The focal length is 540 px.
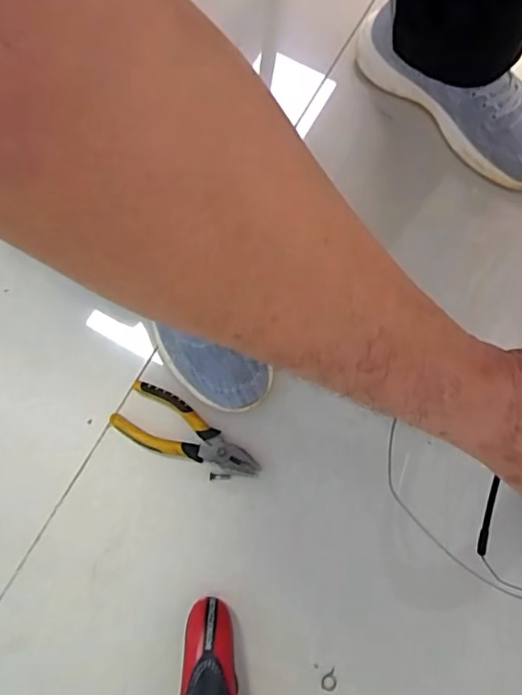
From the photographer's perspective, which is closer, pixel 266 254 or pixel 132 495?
pixel 266 254

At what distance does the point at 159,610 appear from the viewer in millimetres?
536

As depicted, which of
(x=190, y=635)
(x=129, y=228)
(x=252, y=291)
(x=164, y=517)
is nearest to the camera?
(x=129, y=228)

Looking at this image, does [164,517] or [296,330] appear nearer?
[296,330]

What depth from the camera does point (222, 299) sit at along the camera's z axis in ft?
0.533

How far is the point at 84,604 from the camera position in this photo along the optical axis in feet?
1.777

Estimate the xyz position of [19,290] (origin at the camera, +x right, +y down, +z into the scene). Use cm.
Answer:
(-27.8, -6.5, 62.1)

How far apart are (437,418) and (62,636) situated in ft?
1.614

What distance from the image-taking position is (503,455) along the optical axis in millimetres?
230

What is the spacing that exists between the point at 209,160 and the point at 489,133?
55.8 centimetres

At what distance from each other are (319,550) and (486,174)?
467 mm

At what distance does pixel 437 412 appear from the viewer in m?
0.208

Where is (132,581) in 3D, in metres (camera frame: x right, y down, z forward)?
(-0.130, 0.236, 0.544)

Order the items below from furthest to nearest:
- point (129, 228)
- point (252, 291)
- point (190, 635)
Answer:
point (190, 635)
point (252, 291)
point (129, 228)

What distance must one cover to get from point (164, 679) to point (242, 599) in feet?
0.340

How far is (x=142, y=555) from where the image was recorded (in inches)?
21.65

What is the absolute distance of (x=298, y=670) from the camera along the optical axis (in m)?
0.517

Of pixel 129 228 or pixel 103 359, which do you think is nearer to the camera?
pixel 129 228

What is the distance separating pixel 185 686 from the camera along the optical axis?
478mm

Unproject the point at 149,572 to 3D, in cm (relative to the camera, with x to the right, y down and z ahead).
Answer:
(-11.3, 22.8, 54.6)

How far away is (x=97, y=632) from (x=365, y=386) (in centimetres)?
47.2

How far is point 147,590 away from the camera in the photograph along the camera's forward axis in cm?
54.2

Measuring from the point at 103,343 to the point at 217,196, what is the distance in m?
0.485
